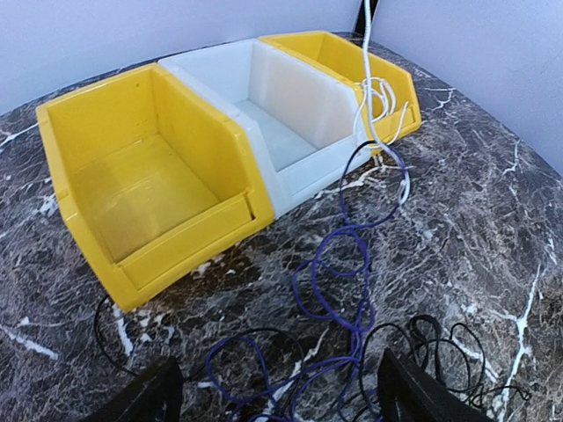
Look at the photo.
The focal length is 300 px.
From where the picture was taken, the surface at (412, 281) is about 0.22 metres away.
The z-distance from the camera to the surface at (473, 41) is 0.49 metres.
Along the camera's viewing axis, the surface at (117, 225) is 0.22 metres out.
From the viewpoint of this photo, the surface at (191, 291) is 0.20 metres away.
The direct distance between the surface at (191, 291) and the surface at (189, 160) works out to 0.12 metres.
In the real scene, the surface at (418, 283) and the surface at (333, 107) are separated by 0.17 metres, point to point.
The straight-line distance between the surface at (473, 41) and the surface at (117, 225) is 0.73 metres.
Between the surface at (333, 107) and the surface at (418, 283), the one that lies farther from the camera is the surface at (333, 107).
